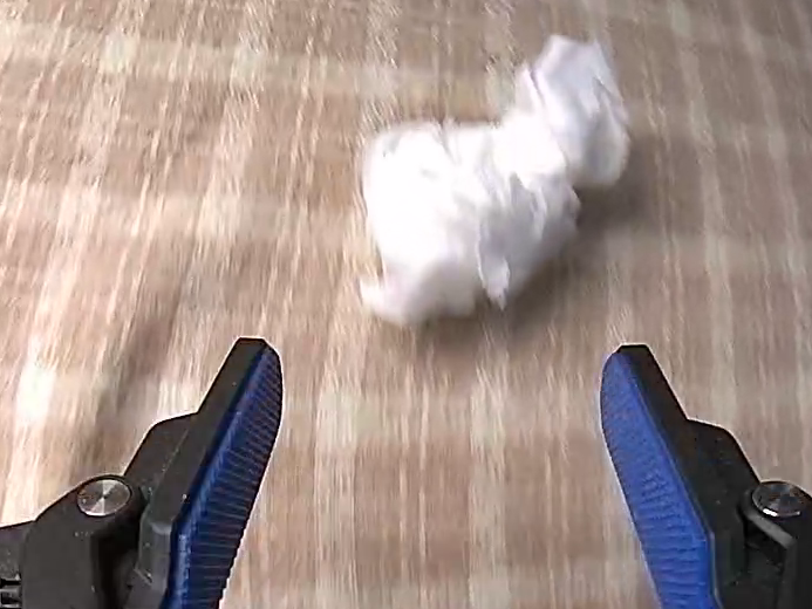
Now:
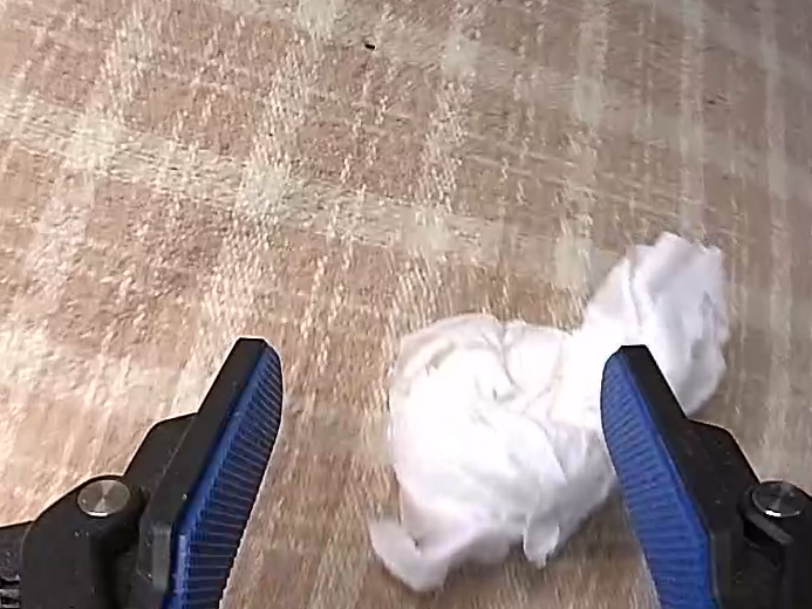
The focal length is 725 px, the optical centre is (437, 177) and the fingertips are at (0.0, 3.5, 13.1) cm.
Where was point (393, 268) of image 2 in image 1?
[356, 109]
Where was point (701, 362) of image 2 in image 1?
[604, 133]
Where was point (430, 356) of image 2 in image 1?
[384, 147]
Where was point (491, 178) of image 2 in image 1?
[424, 40]
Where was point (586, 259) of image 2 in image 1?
[509, 89]
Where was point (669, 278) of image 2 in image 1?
[562, 68]
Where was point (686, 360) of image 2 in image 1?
[588, 130]
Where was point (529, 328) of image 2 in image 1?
[463, 125]
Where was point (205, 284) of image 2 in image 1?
[215, 137]
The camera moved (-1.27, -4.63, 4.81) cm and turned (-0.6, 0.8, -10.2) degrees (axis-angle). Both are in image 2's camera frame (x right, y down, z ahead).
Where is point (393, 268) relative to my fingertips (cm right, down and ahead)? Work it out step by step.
Match in image 1: (356, 109)
Lens distortion: small
Corrected for the turn = (356, 109) rotated by (0.6, -0.8, 10.2) degrees = (360, 87)
Disparity in y = 87 - 268 = -181 px
Pixels from centre = 87 - 177 = -90 px
Depth = (focal length * move down - pixels from centre * move ahead) / disparity = (725 * (-4.63) - (-90) * 4.81) / (-181) = (-3356.75 - (-432.9)) / (-181) = -2923.85 / (-181) = 16.2 cm
Right of the camera = (x - centre x) * depth / focal length = (393 - 437) * 16.2 / 725 = -1.0 cm
Down from the camera = (y - centre y) * depth / focal length = (268 - 177) * 16.2 / 725 = 2.0 cm
Offset = (right, down, depth) - fingertips = (-1.0, 2.0, 16.2) - (0.0, 3.5, 13.1) = (-1.0, -1.5, 3.1) cm
Between the fingers? no
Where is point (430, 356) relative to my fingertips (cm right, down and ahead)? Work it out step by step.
Match in image 1: (384, 147)
Lens distortion: small
Corrected for the turn = (384, 147) rotated by (0.6, -0.8, 10.2) degrees = (381, 130)
Disparity in y = 130 - 356 = -226 px
Pixels from centre = 130 - 177 = -47 px
Depth = (focal length * move down - pixels from centre * move ahead) / disparity = (725 * (-4.63) - (-47) * 4.81) / (-226) = (-3356.75 - (-226.07)) / (-226) = -3130.68 / (-226) = 13.9 cm
Right of the camera = (x - centre x) * depth / focal length = (430 - 437) * 13.9 / 725 = -0.1 cm
Down from the camera = (y - centre y) * depth / focal length = (356 - 177) * 13.9 / 725 = 3.4 cm
Offset = (right, down, depth) - fingertips = (-0.1, 3.4, 13.9) - (0.0, 3.5, 13.1) = (-0.1, -0.1, 0.8) cm
Between the fingers? maybe
